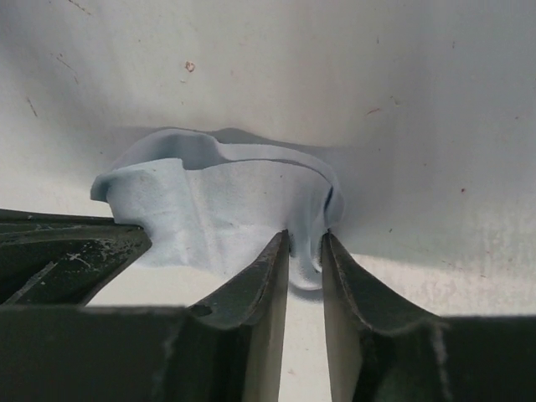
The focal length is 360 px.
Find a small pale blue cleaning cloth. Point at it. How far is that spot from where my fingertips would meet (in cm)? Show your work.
Where the fingertips would meet: pixel (304, 242), depth ≈ 14.9 cm
Small pale blue cleaning cloth: pixel (213, 194), depth ≈ 15.4 cm
Ahead = object depth - fingertip depth = 15.4 - 14.9 = 0.5 cm
Right of the fingertips ≈ -3.9 cm
Down from the fingertips ≈ -2.0 cm
Total distance = sqrt(ahead^2 + right^2 + down^2) = sqrt(0.5^2 + (-3.9)^2 + (-2.0)^2) = 4.4 cm
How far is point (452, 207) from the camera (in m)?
0.13
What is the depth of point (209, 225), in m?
0.16
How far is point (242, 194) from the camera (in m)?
0.15
